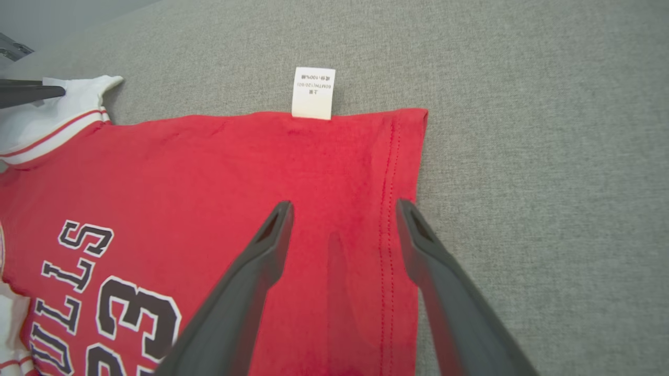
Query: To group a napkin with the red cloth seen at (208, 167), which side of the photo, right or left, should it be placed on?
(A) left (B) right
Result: A
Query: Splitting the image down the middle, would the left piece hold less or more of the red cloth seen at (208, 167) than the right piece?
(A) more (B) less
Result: A
